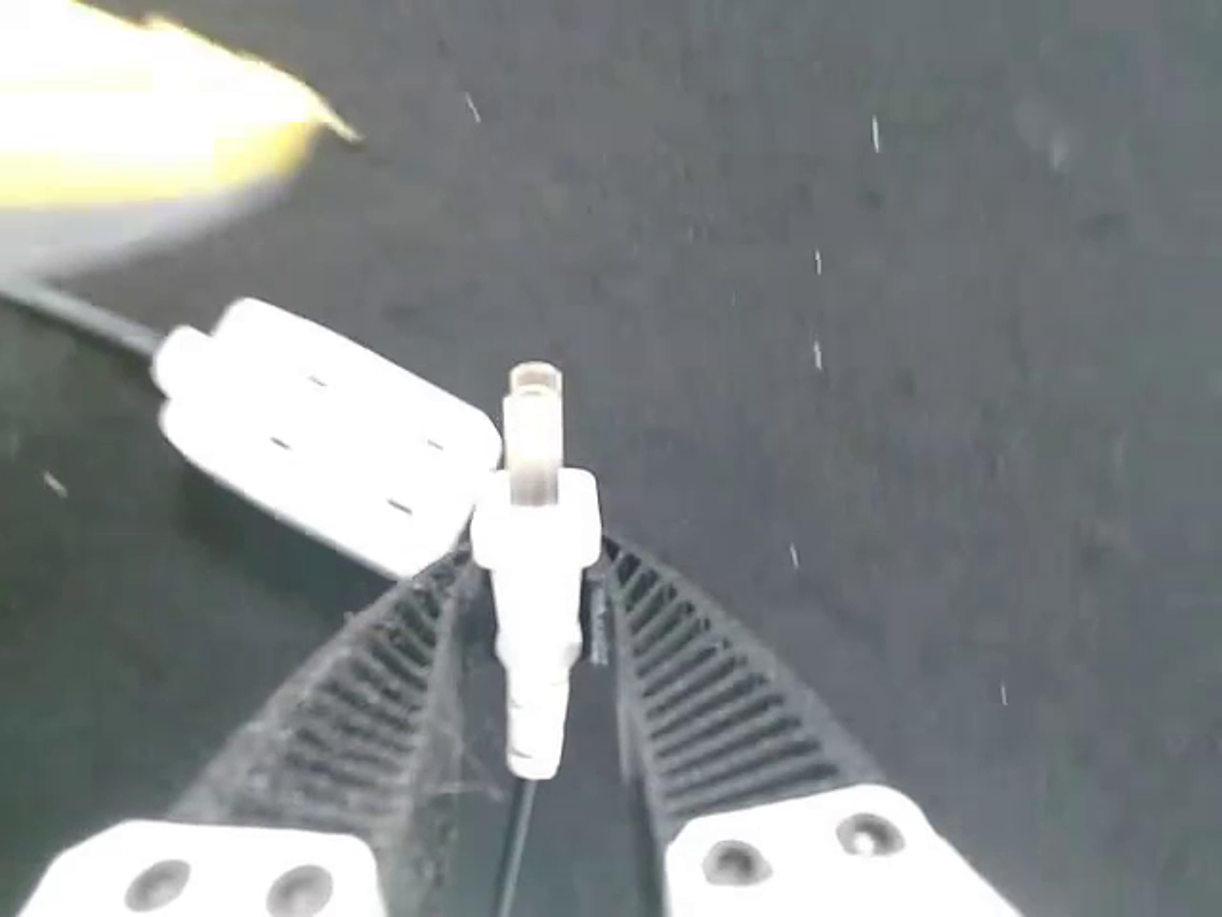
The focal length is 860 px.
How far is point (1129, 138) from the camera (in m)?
0.242
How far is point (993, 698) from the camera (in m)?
0.190
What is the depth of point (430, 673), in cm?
9.5
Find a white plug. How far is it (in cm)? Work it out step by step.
Location: (537, 526)
Endpoints: (536, 363), (536, 778)
Span in pixels = 778 − 363 = 415 px
Physical span ≈ 5.3 cm
Depth = focal length × physical span / span in pixels = 860 × 5.3 / 415 = 11.0 cm
